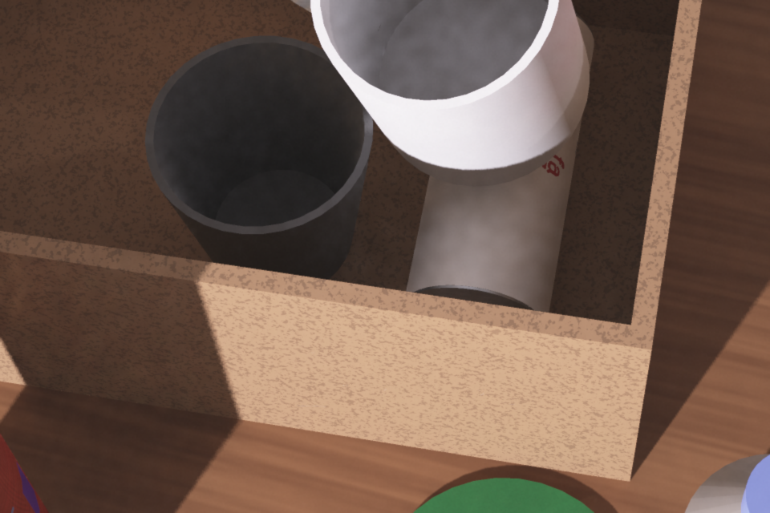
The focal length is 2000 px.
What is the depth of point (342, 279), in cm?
77.4
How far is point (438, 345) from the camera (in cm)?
65.5
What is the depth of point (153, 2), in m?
0.836
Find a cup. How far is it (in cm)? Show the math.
Location: (263, 155)
Opposite edges: (146, 134), (367, 167)
Span in the image = √((367 − 146)² + (167 − 134)²) = 223 px
Actual span ≈ 8.1 cm
Distance = focal length × actual span / span in the image = 2000 × 8.1 / 223 = 72.6 cm
